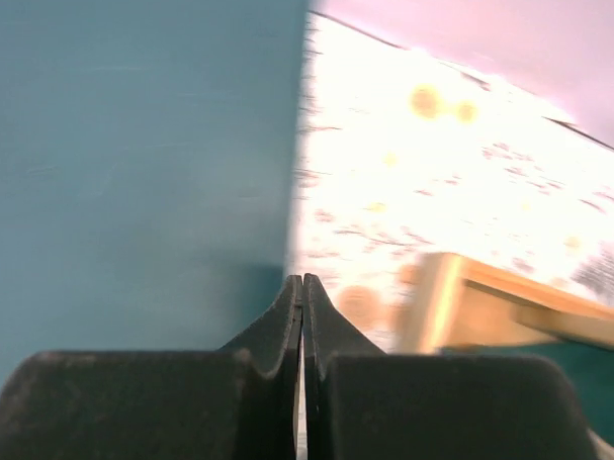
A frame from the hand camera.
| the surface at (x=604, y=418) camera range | 0.254 m |
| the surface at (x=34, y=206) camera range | 0.176 m |
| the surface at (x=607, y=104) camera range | 0.366 m |
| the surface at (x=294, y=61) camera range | 0.194 m |
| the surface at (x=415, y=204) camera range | 0.364 m |
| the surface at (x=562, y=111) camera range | 0.390 m |
